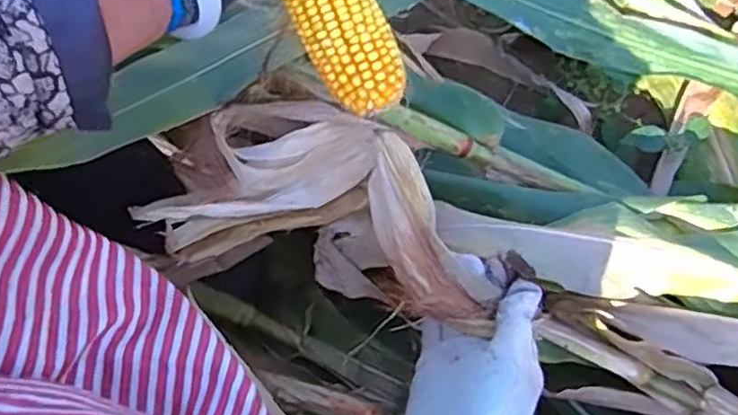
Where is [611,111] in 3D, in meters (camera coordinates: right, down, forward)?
(0.285, -0.112, 0.789)

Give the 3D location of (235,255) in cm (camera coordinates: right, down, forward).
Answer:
(-11.8, 4.3, 60.8)

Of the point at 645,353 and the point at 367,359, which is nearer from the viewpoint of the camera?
the point at 645,353

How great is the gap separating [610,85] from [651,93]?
0.067 m

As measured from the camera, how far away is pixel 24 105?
13.02 inches

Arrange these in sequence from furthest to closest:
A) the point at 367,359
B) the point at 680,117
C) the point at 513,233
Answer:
the point at 680,117
the point at 367,359
the point at 513,233

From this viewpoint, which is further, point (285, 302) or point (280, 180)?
point (285, 302)

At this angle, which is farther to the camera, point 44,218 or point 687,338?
point 687,338

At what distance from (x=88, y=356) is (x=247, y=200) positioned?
0.175 m

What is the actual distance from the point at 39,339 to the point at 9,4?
180 millimetres

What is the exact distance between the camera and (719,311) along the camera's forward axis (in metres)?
0.571

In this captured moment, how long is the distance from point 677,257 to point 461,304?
0.701 ft

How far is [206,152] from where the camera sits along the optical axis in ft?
1.834

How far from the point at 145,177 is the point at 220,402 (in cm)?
19.7

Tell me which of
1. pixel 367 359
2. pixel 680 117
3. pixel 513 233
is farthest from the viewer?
pixel 680 117

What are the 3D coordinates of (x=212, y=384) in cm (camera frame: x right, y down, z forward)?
(-9.7, 11.0, 42.1)

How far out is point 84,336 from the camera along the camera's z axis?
40.9 cm

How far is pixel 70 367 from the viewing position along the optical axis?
39.6cm

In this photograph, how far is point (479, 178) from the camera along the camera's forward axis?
591 mm

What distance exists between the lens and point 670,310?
58.4cm

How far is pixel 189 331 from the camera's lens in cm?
43.3

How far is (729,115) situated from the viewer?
790 millimetres

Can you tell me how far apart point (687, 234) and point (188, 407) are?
1.441ft
